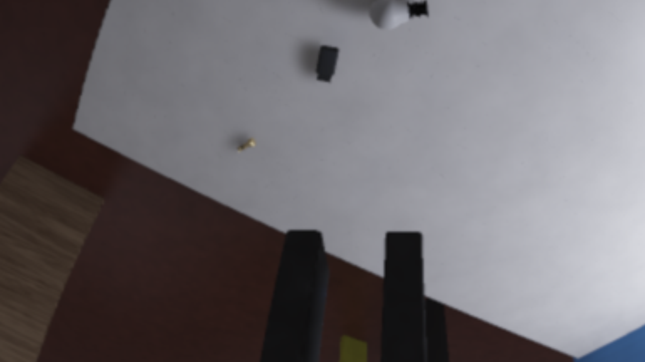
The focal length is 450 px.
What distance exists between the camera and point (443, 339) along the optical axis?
169.8cm

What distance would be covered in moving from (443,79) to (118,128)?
37.1 cm

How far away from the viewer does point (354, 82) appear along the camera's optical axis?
1.447 ft

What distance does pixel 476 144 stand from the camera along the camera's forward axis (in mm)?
475

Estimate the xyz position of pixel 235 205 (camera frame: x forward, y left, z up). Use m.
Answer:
(0.578, 0.112, -0.030)

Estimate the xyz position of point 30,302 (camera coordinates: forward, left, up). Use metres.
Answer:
(1.240, 0.965, -0.356)

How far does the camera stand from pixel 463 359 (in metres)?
2.317

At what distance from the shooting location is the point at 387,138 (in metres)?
0.483

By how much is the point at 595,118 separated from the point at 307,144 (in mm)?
320

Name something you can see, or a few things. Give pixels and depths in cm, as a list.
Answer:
- bulb (396, 12): 36.0 cm
- plug (327, 62): 41.8 cm

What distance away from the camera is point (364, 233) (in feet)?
1.946

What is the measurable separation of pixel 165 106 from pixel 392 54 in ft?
0.821

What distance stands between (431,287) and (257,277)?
4.357 ft

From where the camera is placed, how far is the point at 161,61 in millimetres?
441

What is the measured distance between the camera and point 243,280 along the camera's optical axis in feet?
6.300
